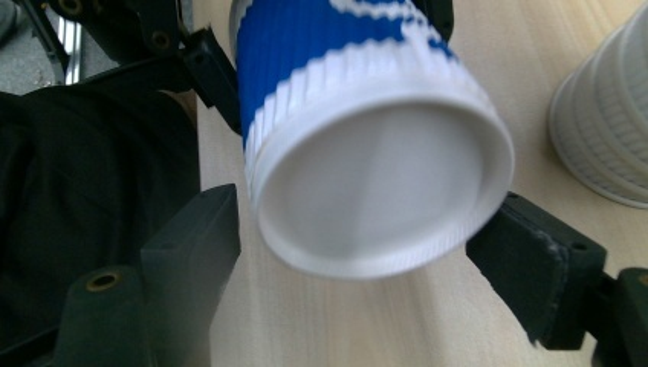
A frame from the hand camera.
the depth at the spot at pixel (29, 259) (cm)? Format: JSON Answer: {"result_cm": 21.1}
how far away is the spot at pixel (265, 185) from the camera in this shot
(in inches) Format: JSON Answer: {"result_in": 2.7}
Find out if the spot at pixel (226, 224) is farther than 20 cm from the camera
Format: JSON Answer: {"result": false}
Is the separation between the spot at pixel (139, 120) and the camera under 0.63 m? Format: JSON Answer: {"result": true}
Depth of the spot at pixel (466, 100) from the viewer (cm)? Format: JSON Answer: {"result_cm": 6.2}
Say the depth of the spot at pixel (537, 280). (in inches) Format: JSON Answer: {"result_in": 2.8}
